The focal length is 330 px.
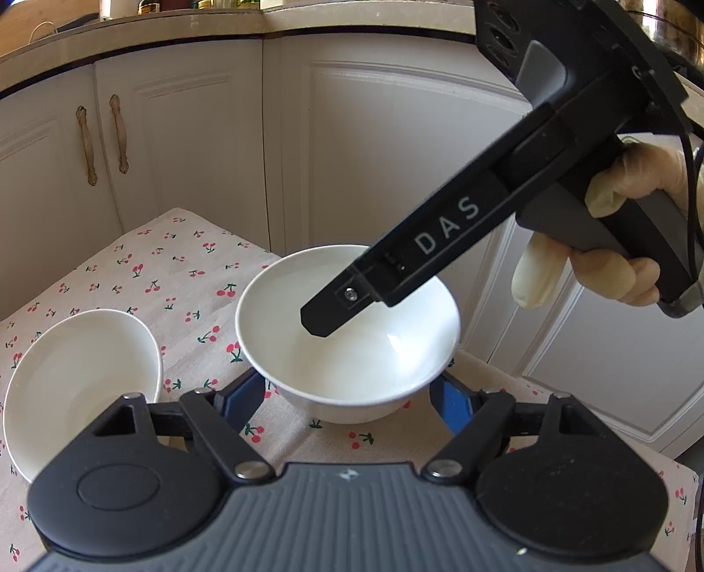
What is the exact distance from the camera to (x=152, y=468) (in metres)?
0.052

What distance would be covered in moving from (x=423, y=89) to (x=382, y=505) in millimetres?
561

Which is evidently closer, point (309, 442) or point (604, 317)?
point (309, 442)

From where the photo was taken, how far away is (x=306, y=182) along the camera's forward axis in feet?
2.330

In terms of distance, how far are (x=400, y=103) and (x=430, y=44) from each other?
4.87 inches

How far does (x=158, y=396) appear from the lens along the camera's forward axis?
4.70 inches

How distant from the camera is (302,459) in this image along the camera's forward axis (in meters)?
0.153

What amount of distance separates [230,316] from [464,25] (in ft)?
1.523

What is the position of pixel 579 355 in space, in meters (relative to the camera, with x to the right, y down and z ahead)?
(0.453, 0.117, 0.519)

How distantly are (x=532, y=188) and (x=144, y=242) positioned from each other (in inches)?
13.26

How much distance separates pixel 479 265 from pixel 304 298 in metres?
0.469

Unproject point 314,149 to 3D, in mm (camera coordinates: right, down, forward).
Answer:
(-72, -310, 645)

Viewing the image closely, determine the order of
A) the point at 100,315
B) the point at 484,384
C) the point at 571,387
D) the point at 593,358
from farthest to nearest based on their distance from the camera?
1. the point at 571,387
2. the point at 593,358
3. the point at 484,384
4. the point at 100,315

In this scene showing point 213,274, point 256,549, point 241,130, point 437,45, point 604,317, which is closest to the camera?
point 256,549

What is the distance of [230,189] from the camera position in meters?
0.691

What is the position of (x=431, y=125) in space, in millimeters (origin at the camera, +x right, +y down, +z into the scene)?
(138, -284, 482)

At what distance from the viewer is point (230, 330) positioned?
0.212 meters

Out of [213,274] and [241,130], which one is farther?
[241,130]

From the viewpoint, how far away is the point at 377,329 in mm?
200

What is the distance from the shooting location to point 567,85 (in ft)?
0.238

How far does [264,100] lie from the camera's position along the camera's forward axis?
63.3 centimetres

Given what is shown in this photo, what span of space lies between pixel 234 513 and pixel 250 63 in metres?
0.756

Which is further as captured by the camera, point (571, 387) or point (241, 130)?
point (241, 130)
